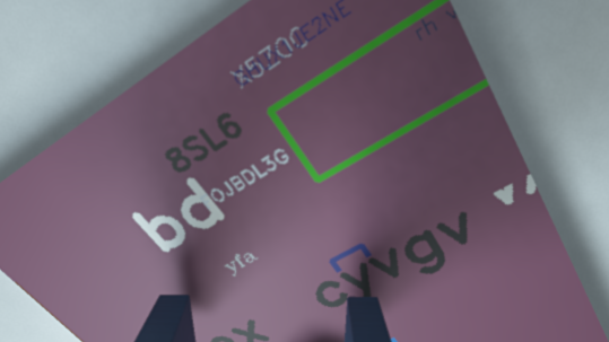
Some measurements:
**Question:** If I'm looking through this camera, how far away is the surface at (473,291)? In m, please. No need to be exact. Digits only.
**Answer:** 0.13

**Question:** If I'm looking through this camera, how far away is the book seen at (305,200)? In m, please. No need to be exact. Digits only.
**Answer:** 0.12

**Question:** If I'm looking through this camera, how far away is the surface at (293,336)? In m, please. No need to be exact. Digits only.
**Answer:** 0.14

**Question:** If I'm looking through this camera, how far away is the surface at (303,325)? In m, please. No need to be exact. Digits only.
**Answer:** 0.14

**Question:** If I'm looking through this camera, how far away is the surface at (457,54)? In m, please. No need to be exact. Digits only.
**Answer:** 0.10

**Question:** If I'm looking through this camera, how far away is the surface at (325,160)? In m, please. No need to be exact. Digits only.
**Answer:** 0.11

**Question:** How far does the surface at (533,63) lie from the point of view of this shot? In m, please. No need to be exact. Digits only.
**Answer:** 0.12

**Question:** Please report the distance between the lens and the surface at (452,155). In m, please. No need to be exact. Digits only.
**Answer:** 0.11

